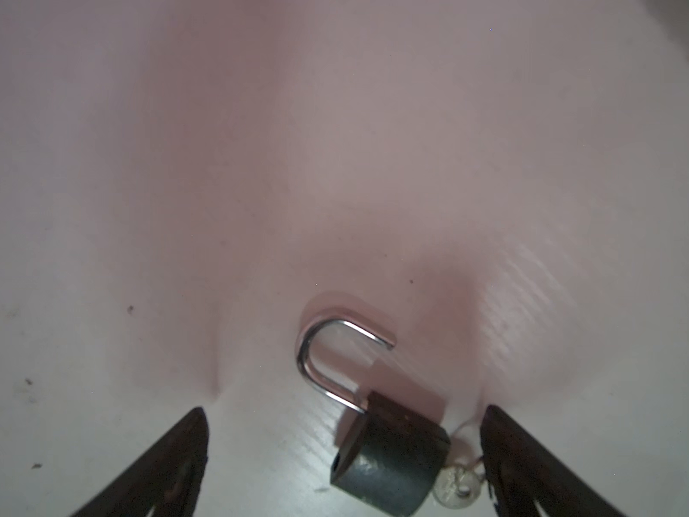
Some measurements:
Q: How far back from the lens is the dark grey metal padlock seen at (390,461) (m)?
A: 0.091 m
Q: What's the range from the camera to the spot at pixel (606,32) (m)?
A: 0.075 m
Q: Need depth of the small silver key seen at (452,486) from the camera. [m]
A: 0.100 m
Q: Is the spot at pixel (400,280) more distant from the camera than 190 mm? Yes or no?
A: no
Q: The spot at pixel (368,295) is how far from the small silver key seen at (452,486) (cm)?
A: 6.9 cm
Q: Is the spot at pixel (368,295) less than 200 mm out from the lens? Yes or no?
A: yes
